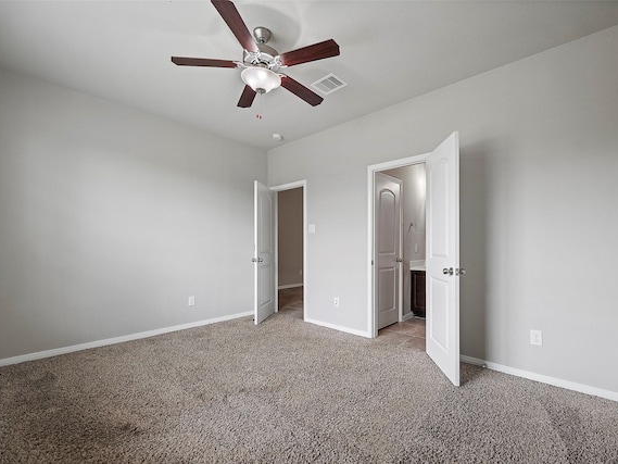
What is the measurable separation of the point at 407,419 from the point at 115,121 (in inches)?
159

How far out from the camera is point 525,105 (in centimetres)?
244

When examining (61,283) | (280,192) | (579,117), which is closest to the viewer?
(579,117)

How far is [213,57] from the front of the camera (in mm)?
2500

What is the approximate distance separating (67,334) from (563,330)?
4529mm

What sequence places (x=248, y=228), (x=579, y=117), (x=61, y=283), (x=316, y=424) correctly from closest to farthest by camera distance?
(x=316, y=424) < (x=579, y=117) < (x=61, y=283) < (x=248, y=228)

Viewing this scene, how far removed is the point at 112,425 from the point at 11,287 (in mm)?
1915

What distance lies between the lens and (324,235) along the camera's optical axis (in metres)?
4.07

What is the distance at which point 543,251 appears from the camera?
2316mm

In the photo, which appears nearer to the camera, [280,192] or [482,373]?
[482,373]

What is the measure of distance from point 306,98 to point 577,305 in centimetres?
268

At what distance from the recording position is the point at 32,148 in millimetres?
2940

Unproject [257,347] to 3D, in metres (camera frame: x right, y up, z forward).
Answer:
(-0.55, -1.25, 3.22)

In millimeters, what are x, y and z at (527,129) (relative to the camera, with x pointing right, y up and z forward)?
(1844, 860, 2422)

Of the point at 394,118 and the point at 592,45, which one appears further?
the point at 394,118

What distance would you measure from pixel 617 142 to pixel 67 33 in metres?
4.11

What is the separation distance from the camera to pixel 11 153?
283cm

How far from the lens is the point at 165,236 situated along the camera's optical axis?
12.5ft

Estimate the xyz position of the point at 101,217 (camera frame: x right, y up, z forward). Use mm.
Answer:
(-2265, 154, 3320)

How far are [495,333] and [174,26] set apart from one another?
3553mm

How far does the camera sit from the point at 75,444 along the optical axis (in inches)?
66.7

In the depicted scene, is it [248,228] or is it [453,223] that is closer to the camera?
[453,223]

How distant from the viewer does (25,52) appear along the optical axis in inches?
99.6
